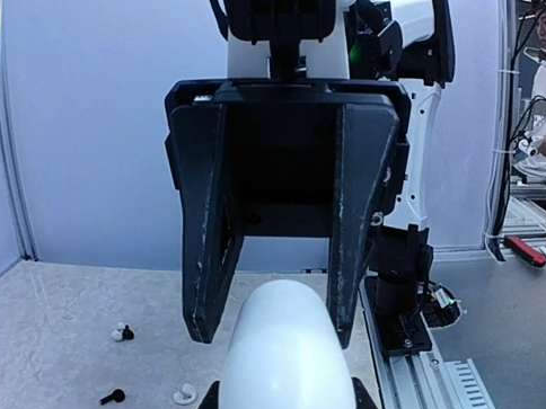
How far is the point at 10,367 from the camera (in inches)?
17.45

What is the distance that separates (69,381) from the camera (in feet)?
1.423

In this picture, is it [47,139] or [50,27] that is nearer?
[50,27]

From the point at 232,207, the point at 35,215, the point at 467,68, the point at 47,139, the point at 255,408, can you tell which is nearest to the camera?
the point at 255,408

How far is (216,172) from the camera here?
12.6 cm

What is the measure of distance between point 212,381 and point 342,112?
416mm

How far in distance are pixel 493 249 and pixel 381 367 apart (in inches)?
16.58

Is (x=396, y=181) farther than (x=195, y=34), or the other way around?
(x=195, y=34)

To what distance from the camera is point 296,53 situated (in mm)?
148

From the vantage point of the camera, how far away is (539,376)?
393 mm

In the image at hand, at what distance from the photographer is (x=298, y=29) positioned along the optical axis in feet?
0.383

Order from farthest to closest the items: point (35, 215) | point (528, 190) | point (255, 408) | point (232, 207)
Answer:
point (528, 190), point (35, 215), point (232, 207), point (255, 408)

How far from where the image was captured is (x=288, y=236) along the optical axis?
17.2 centimetres

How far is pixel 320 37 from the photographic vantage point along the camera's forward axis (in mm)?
120

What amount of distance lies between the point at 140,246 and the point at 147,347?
1.078 feet

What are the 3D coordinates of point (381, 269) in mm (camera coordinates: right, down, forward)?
(148, 90, 526)

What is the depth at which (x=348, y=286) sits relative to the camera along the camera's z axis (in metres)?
0.103

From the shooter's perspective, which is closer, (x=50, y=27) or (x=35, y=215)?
(x=50, y=27)

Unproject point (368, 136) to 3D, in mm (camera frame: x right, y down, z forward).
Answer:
(31, -22, 127)

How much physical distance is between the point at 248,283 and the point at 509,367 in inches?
17.26

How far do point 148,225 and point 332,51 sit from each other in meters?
0.699

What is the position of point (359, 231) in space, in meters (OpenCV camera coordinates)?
(0.024, 0.008, 0.111)

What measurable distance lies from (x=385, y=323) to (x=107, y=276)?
19.73 inches
